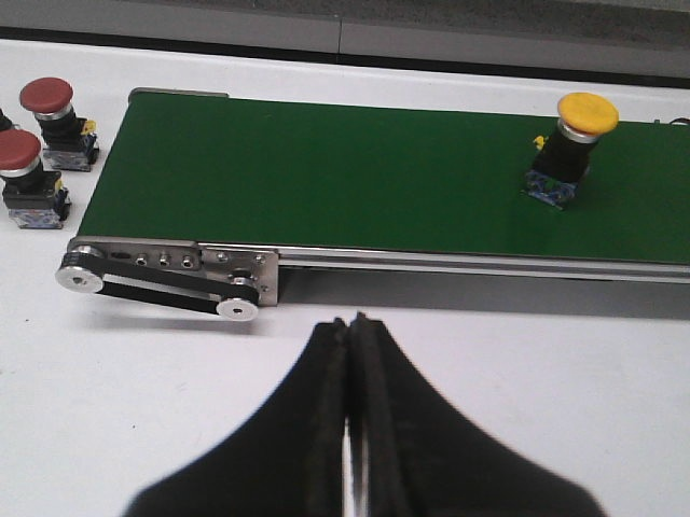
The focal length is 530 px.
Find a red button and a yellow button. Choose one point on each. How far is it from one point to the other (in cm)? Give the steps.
Red button: at (49, 94), depth ≈ 40.8 cm
Yellow button: at (588, 113), depth ≈ 34.2 cm
Gap across the image ≈ 38.4 cm
Depth gap = 40.8 − 34.2 = 6.6 cm
Straight-line distance = √(gap across the image² + depth gap²) = √(38.4² + 6.6²) = 39.0 cm
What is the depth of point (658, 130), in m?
0.443
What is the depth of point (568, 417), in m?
0.360
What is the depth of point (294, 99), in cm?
54.7
